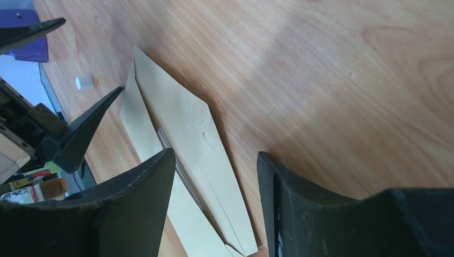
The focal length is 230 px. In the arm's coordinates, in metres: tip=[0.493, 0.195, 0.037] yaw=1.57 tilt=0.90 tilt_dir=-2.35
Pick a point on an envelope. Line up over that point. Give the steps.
Envelope: at (214, 233)
Spot straight below the gripper: (238, 145)
Error right in the image ≈ -0.028 m
Error up in the image ≈ -0.094 m
Image right, in the arm's axes = (cos(yaw), sin(yaw)) = (cos(1.57), sin(1.57)) = (0.001, 1.000)
Image up, in the arm's axes = (-sin(yaw), cos(yaw)) = (-1.000, 0.001)
Move = error right × image right + error up × image up = -0.028 × (0.001, 1.000) + (-0.094) × (-1.000, 0.001) = (0.094, -0.028) m
New position = tip + move = (0.493, 0.195) + (0.094, -0.028) = (0.587, 0.167) m
Distance to move = √(0.094² + (-0.028)²) = 0.098 m
Lined up before moving (within 0.02 m)? 0.098 ≥ 0.02, so no
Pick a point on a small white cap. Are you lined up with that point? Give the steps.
Small white cap: at (84, 81)
Spot straight below the gripper: (238, 145)
Error right in the image ≈ -0.316 m
Error up in the image ≈ 0.028 m
Image right, in the arm's axes = (cos(yaw), sin(yaw)) = (cos(1.57), sin(1.57)) = (0.001, 1.000)
Image up, in the arm's axes = (-sin(yaw), cos(yaw)) = (-1.000, 0.001)
Move = error right × image right + error up × image up = -0.316 × (0.001, 1.000) + 0.028 × (-1.000, 0.001) = (-0.028, -0.316) m
New position = tip + move = (0.493, 0.195) + (-0.028, -0.316) = (0.465, -0.121) m
Distance to move = √((-0.028)² + (-0.316)²) = 0.317 m
Lined up (within 0.02 m)? 0.317 ≥ 0.02, so no
